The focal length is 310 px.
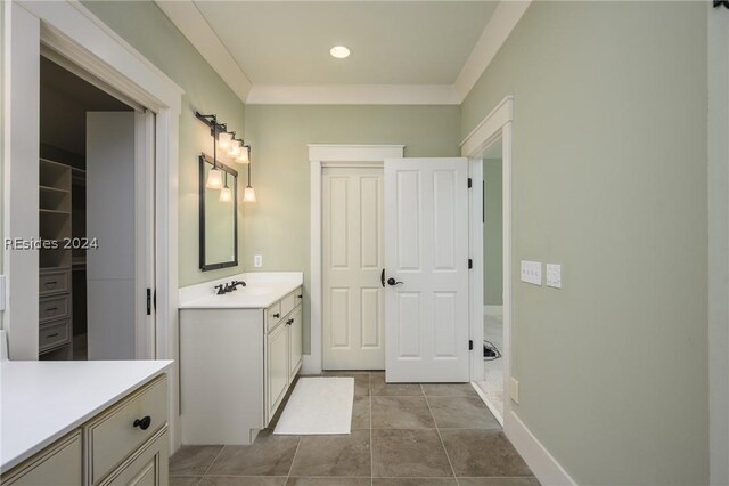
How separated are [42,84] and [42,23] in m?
1.51

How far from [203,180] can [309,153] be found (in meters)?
1.12

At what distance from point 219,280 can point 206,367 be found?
0.75 metres

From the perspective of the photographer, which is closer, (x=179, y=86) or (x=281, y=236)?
(x=179, y=86)

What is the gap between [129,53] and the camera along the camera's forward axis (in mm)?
1601

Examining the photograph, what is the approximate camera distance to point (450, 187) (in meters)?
2.86

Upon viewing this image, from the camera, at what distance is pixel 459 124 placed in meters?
3.09

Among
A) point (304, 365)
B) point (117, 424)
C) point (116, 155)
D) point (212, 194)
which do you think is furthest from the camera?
point (304, 365)

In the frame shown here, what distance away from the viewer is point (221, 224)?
2.56 metres

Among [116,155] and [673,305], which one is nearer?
[673,305]

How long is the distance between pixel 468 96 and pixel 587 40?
1.58 m

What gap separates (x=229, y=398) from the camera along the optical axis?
1.97 meters

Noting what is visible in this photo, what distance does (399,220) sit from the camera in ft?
9.44

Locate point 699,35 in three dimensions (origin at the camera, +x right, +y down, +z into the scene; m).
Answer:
(0.95, -0.58, 0.89)

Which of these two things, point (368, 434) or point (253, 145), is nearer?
point (368, 434)

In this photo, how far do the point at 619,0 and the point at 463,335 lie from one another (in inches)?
95.5

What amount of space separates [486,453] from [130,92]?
2874mm

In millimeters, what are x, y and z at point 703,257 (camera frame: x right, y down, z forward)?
(946, 40, 876)

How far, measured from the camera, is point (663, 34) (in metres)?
0.99

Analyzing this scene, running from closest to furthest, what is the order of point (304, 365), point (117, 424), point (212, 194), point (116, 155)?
point (117, 424) → point (116, 155) → point (212, 194) → point (304, 365)

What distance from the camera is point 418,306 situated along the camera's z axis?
287cm

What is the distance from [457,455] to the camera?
1883mm

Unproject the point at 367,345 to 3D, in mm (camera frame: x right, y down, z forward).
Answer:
(29, 1039, 3197)
